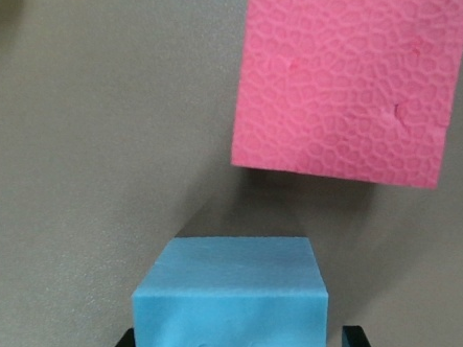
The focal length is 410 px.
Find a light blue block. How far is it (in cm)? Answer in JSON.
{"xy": [231, 310], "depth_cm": 12.1}
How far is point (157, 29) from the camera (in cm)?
16.1
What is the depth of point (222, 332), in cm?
12.2
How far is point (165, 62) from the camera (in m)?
0.163
